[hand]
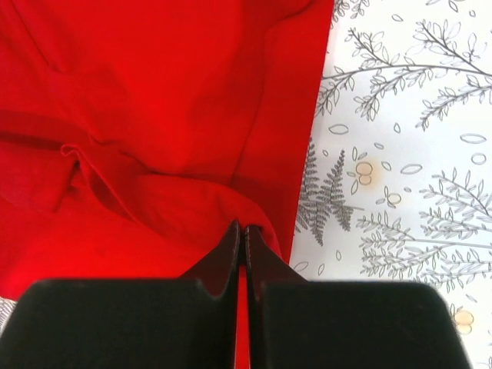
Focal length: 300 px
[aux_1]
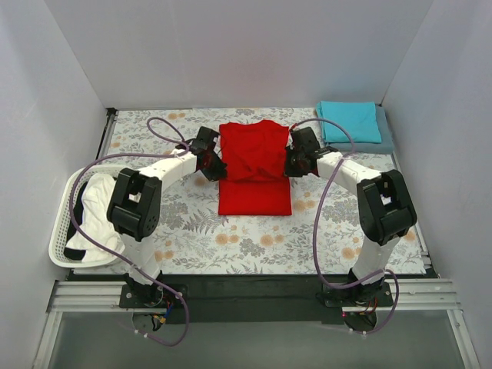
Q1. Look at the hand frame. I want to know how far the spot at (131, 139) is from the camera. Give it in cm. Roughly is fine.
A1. Approx. 19 centimetres

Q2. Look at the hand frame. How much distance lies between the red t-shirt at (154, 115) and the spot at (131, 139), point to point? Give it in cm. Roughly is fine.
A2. Approx. 2 centimetres

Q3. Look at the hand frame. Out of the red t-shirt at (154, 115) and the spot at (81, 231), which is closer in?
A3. The red t-shirt at (154, 115)

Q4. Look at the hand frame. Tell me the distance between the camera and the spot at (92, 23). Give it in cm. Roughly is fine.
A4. Approx. 18 centimetres

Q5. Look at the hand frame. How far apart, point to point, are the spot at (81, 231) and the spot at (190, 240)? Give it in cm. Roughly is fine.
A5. Approx. 9 centimetres

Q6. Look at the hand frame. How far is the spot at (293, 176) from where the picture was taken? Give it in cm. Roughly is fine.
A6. Approx. 18 centimetres

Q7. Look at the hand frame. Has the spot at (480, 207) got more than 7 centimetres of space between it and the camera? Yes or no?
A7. Yes

